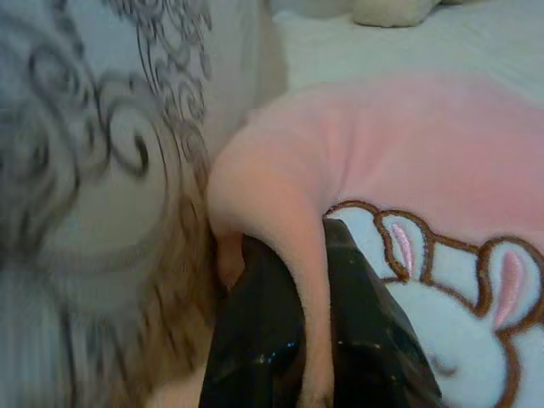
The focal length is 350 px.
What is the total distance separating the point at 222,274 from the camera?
12.6 cm

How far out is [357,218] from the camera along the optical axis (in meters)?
0.11

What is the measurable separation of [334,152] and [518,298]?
6.3 cm

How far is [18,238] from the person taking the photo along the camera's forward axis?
7.2 centimetres

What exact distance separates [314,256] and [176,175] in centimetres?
5.7

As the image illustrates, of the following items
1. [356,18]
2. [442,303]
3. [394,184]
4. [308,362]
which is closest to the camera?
[308,362]

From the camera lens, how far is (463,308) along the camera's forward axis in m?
0.09

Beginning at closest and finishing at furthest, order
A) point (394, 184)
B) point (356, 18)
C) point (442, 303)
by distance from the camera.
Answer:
point (442, 303) → point (394, 184) → point (356, 18)

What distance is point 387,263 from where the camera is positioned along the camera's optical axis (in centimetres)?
9.6

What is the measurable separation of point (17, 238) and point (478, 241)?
11.4 centimetres

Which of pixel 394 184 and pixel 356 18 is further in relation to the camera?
pixel 356 18

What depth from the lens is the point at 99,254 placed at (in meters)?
0.08

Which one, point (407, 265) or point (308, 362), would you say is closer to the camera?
point (308, 362)

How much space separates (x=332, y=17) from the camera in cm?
88.9

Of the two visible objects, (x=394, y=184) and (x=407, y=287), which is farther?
(x=394, y=184)

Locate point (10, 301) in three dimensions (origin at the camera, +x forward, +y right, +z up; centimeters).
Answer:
(6.8, -5.3, -1.9)

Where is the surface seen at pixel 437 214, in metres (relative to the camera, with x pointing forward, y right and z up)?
(0.105, 0.049, -0.002)

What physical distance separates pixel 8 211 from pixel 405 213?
3.98 inches

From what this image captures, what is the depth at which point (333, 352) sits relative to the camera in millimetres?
58

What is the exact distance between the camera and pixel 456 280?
9.3cm

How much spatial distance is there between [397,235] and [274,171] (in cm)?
4.3

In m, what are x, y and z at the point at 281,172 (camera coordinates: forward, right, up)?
(0.089, 0.001, 0.009)

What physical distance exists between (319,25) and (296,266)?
965 mm
